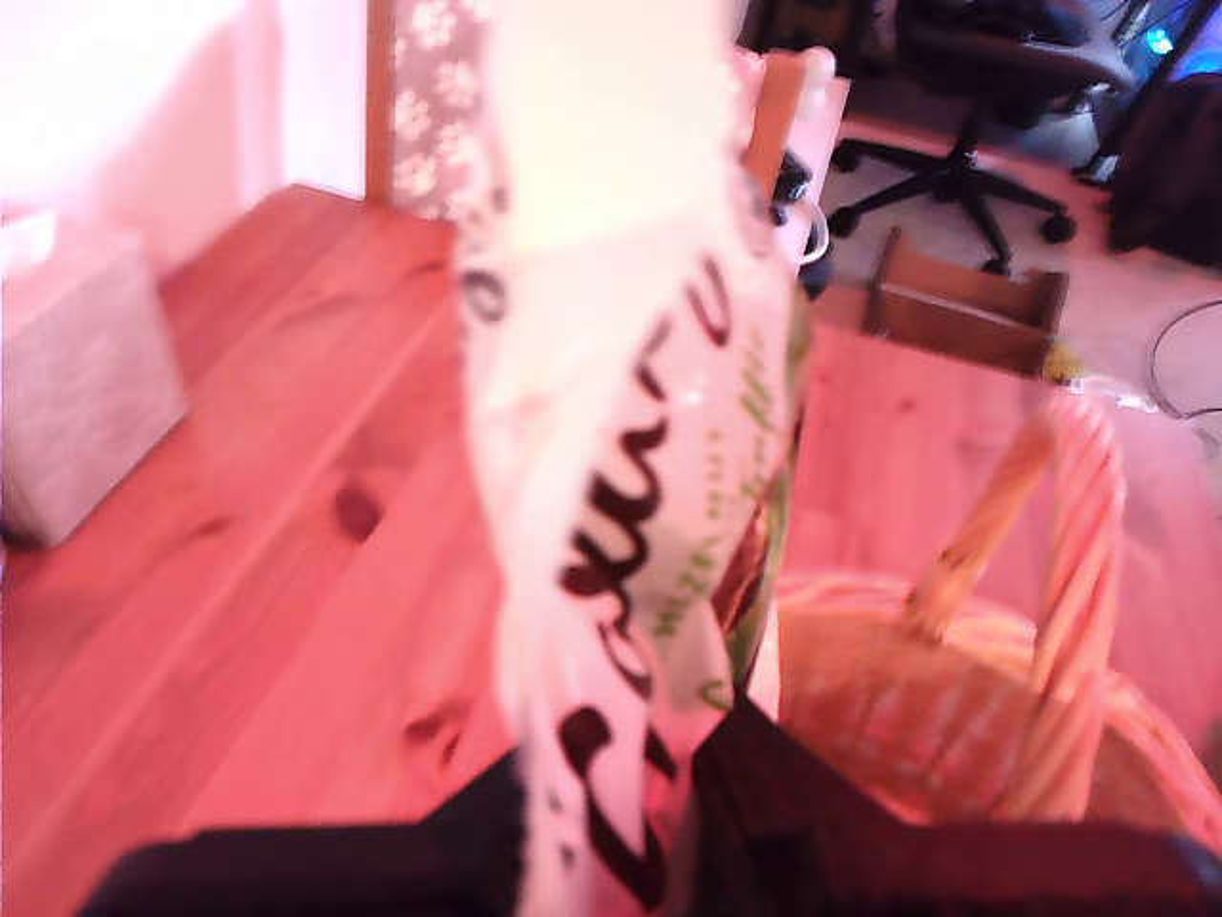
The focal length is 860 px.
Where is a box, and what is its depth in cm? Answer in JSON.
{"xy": [96, 392], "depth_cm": 44.6}
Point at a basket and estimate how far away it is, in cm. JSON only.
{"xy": [957, 707], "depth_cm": 36.8}
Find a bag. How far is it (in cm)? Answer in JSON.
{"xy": [1165, 205], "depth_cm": 226.7}
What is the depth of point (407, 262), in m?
0.672
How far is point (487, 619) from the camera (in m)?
0.453
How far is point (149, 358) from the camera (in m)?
0.479
